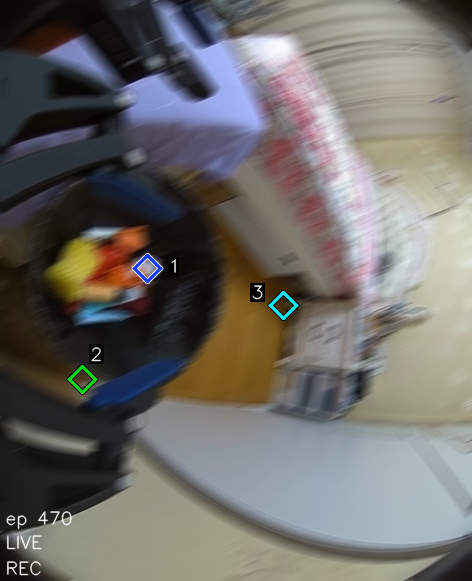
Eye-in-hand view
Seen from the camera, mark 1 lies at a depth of 34.1 cm.
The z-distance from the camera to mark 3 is 170.6 cm.
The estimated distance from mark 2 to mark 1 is 57.6 cm.
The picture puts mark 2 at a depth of 59.1 cm.
